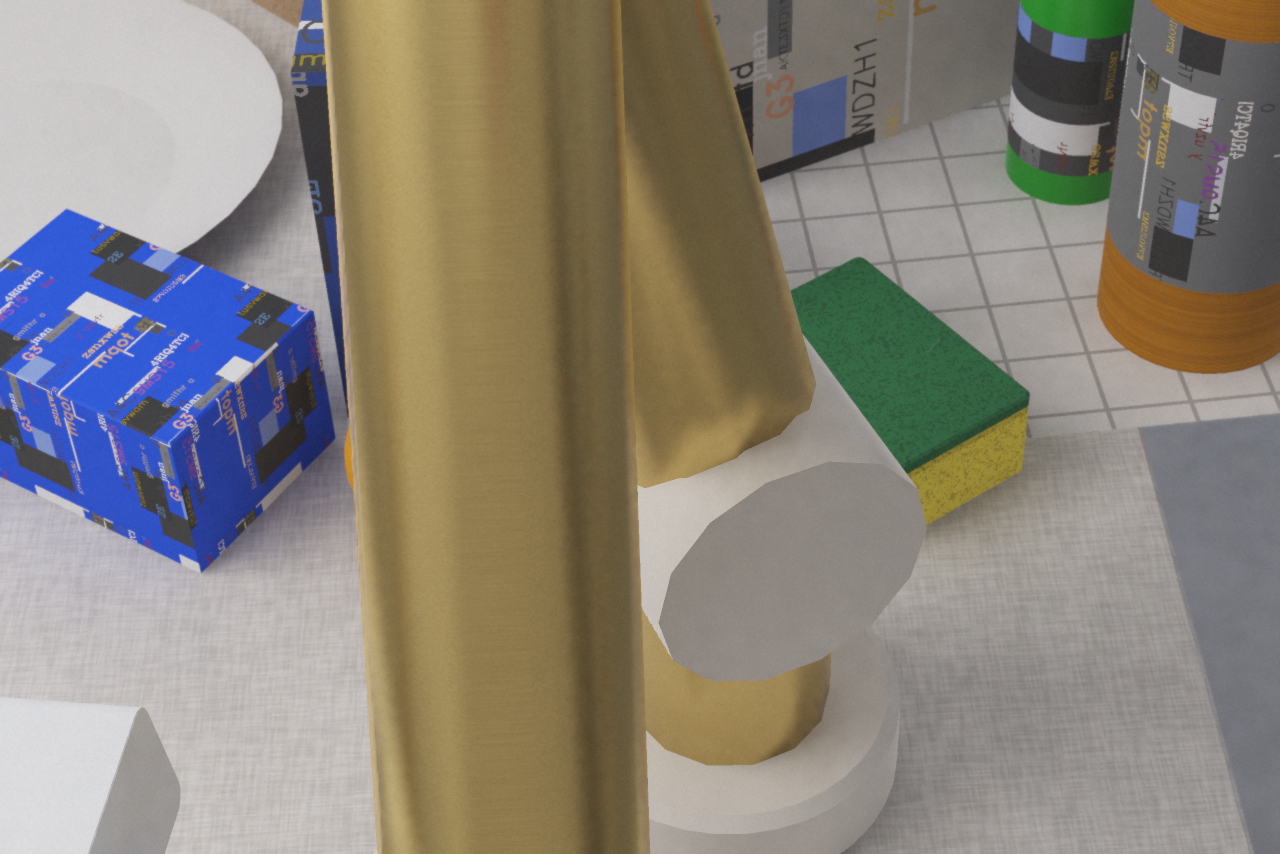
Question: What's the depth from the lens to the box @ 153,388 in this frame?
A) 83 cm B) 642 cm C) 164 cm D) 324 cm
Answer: A) 83 cm

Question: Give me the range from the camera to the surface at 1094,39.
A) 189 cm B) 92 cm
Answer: B) 92 cm

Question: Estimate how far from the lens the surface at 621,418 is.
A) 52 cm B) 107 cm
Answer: A) 52 cm

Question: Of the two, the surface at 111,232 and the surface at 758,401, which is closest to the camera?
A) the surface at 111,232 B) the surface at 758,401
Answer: B) the surface at 758,401

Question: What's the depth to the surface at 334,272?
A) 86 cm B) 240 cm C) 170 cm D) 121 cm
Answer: A) 86 cm

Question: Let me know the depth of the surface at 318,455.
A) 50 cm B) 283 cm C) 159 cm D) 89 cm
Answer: D) 89 cm

